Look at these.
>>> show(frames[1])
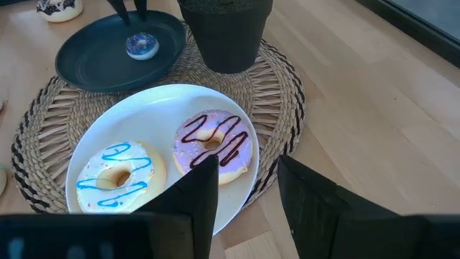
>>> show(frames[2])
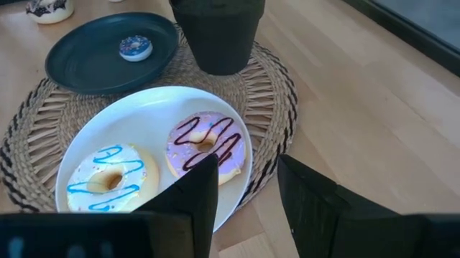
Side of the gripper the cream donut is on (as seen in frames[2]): left
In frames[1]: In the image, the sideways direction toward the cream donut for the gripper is left.
